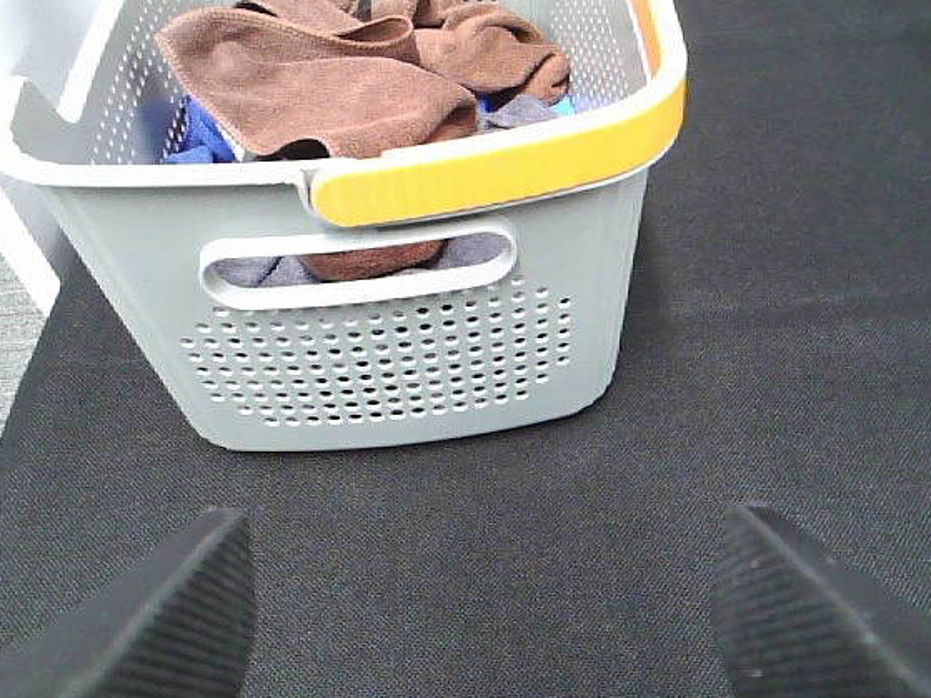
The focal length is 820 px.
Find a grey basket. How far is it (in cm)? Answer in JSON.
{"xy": [403, 344], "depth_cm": 35.8}
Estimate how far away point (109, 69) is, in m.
0.42
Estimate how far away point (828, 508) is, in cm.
39.5
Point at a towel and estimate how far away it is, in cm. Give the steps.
Pixel: (327, 79)
Edges: (179, 77), (442, 77)
Size in the image = 442 - 179 = 263 px
Real size ≈ 13.5 cm
Distance = focal length * real size / size in the image = 820 * 13.5 / 263 = 42.1 cm
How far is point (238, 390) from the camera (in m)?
0.38
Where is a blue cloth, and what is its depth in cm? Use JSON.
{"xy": [204, 135], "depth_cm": 49.1}
